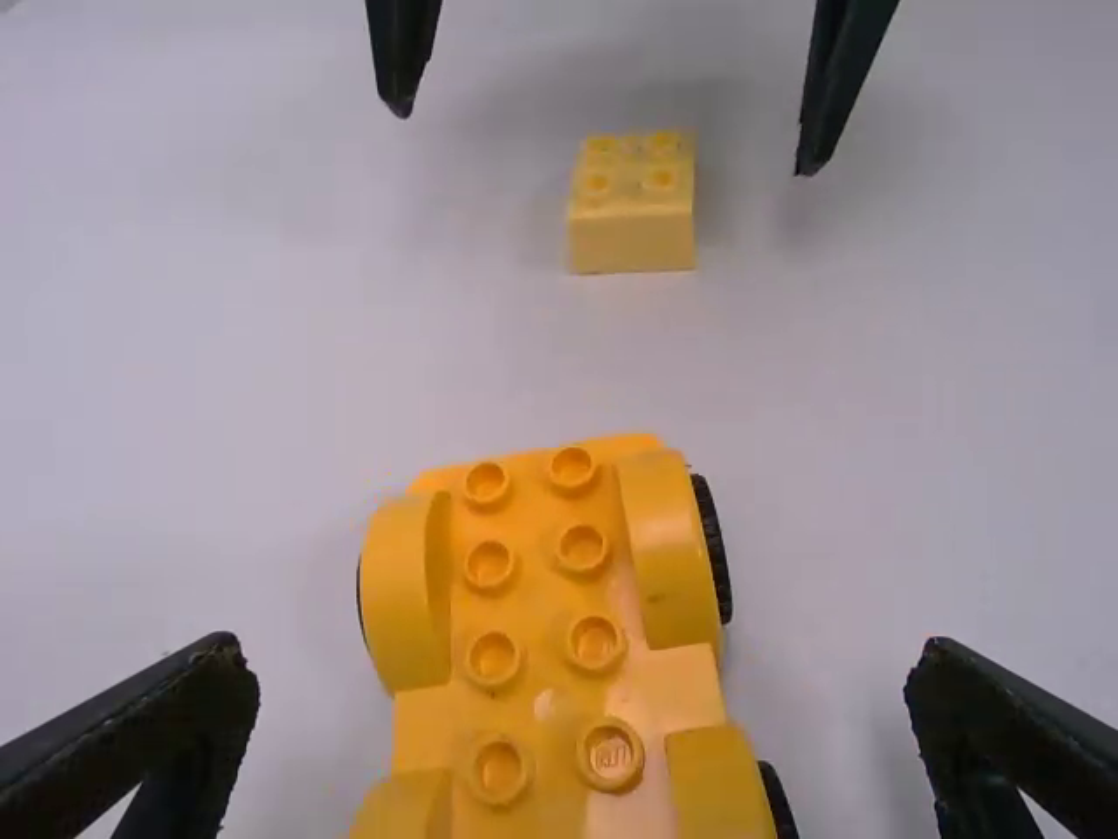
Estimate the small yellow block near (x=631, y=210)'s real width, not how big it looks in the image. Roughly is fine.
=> about 3 cm
